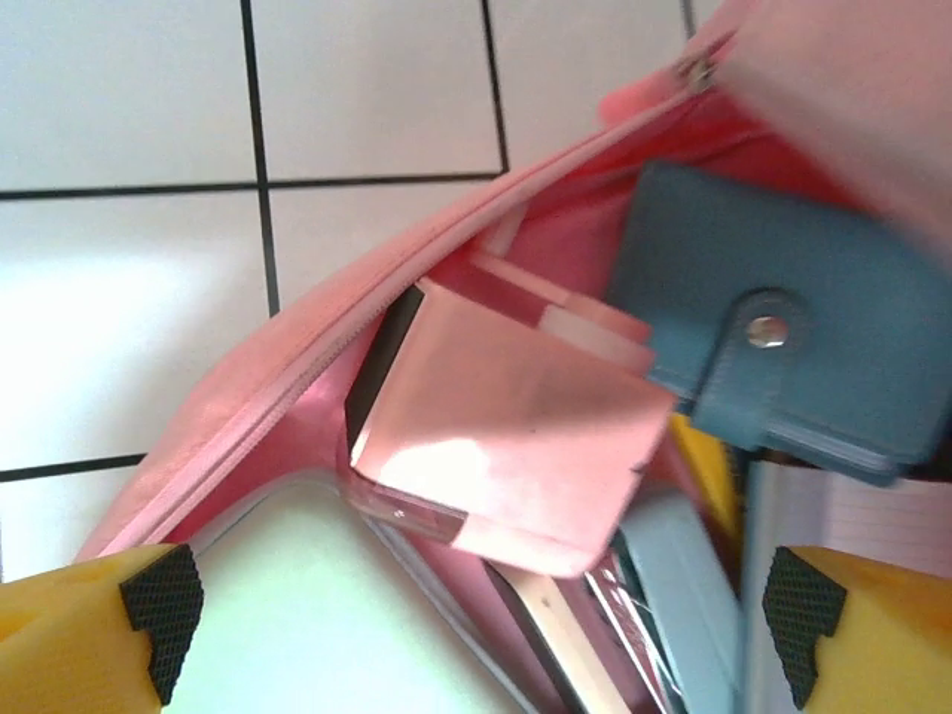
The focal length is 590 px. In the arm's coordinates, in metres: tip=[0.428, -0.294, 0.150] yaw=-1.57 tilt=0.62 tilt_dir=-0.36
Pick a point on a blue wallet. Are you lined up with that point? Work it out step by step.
Blue wallet: at (798, 319)
Going straight down, the gripper lands at: (423, 518)
Error right in the picture: about 0.120 m
Error up in the picture: about 0.058 m
Picture right, in the arm's axes = (cos(yaw), sin(yaw)) = (cos(-1.57), sin(-1.57)) = (0.001, -1.000)
Picture up, in the arm's axes = (-sin(yaw), cos(yaw)) = (1.000, 0.001)
Move = error right * picture right + error up * picture up = 0.120 * (0.001, -1.000) + 0.058 * (1.000, 0.001) = (0.058, -0.120) m
New position = tip + move = (0.428, -0.294) + (0.058, -0.120) = (0.486, -0.414) m
Distance to move = sqrt(0.058^2 + (-0.120)^2) = 0.133 m
Lined up (within 0.02 m)? 0.133 >= 0.02, so no
